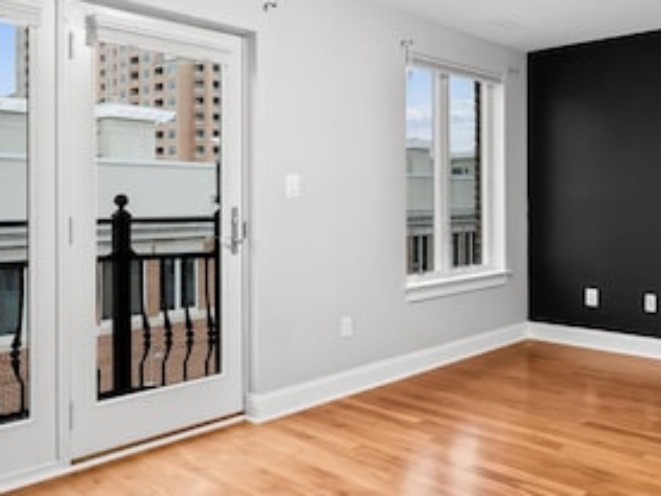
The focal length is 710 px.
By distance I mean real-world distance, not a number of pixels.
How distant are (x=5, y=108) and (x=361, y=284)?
87.5 inches

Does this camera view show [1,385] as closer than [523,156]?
Yes

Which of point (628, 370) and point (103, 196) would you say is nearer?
point (103, 196)

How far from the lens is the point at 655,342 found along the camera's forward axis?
506 centimetres

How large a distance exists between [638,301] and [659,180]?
3.13 feet

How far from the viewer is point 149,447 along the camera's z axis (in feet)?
11.8

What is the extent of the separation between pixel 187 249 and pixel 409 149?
6.28ft

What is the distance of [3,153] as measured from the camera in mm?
3179

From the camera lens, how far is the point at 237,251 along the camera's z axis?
397cm

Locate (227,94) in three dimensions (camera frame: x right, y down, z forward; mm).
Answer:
(-519, -820, 3947)

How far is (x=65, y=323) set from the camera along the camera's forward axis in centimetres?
335

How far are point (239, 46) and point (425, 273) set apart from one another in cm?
222

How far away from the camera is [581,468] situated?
3010 mm

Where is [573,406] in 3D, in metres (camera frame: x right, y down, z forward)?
(1.44, 0.94, 3.96)

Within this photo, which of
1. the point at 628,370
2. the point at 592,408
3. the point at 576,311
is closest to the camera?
the point at 592,408

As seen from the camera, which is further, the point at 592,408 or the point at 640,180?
the point at 640,180

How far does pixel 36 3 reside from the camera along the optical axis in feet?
10.7

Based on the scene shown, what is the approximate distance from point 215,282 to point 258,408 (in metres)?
0.74

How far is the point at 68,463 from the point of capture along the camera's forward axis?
3364 millimetres

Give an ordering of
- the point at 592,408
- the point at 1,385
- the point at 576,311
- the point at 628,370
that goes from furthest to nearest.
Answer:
the point at 576,311 → the point at 628,370 → the point at 592,408 → the point at 1,385

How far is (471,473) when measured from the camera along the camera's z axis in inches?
120

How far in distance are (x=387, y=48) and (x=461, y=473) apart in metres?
2.86

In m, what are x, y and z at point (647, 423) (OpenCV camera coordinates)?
(1.72, 0.95, 3.57)
